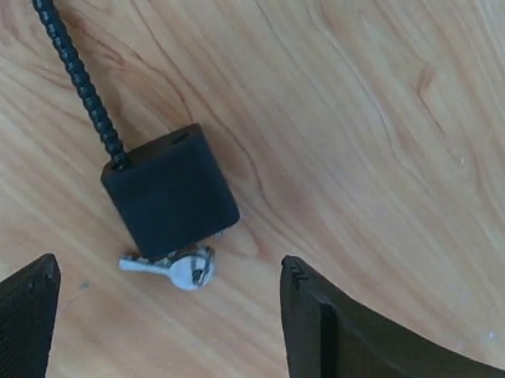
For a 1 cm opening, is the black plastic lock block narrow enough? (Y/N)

N

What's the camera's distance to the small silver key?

The small silver key sits 18.7 cm from the camera.

